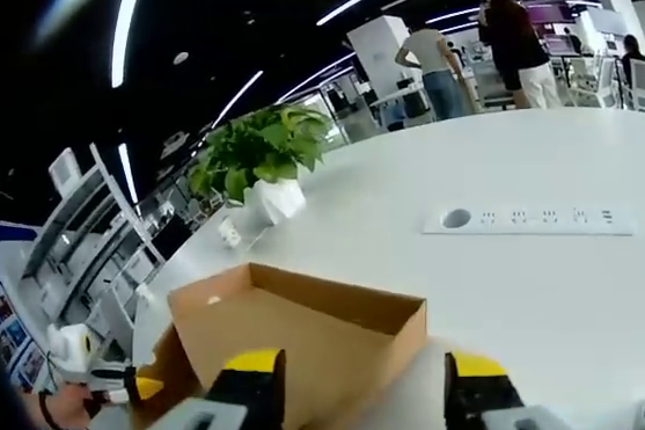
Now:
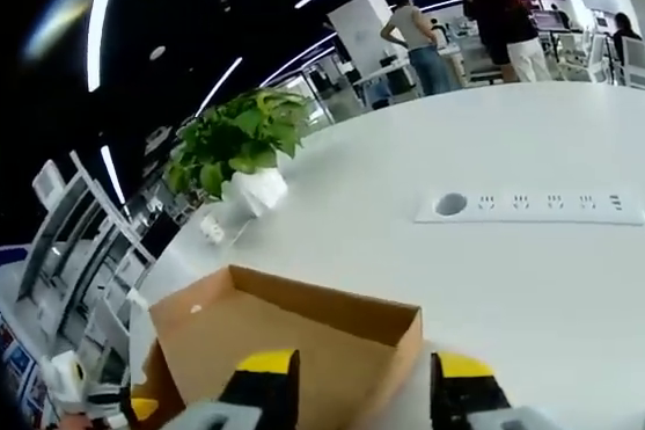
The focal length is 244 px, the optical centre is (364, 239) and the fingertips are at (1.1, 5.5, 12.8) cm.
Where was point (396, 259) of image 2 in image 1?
[406, 262]
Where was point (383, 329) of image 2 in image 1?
[388, 320]
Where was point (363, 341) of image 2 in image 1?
[366, 331]
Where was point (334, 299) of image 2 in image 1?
[346, 294]
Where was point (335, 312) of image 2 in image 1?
[344, 305]
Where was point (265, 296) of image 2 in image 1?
[282, 292]
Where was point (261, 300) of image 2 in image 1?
[276, 296]
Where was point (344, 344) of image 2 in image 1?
[348, 334]
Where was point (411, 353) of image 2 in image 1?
[415, 343]
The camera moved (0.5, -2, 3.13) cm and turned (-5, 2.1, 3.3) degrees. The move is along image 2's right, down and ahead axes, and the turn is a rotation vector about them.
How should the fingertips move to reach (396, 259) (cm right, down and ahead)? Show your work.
In image 1: (406, 262)
Lens distortion: too large to triangulate
Estimated depth ≈ 26.7 cm
Right of the camera = (x − centre x) × depth / focal length = (396 − 364) × 26.7 / 244 = 3.5 cm
Down from the camera = (y − centre y) × depth / focal length = (259 − 239) × 26.7 / 244 = 2.2 cm
From the fingertips = (right, down, depth) − fingertips = (3.5, 2.2, 26.7) − (1.1, 5.5, 12.8) = (2.4, -3.3, 13.9) cm
Between the fingers? no
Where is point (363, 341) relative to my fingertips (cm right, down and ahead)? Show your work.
In image 1: (366, 331)
Lens distortion: small
Corrected for the turn = (366, 331) rotated by (5, -2.1, -3.3) degrees = (362, 307)
Disparity in y = 307 − 341 = -34 px
Pixels from centre = 307 − 239 = 68 px
Depth = (focal length × move down − pixels from centre × move ahead) / disparity = (244 × (-2) − 68 × 3.13) / (-34) = (-488 − 212.84) / (-34) = -700.84 / (-34) = 20.6 cm
Right of the camera ≈ -0.1 cm
Down from the camera ≈ 9.2 cm
From the fingertips = (right, down, depth) − fingertips = (-0.1, 9.2, 20.6) − (1.1, 5.5, 12.8) = (-1.2, 3.7, 7.8) cm
Between the fingers? no
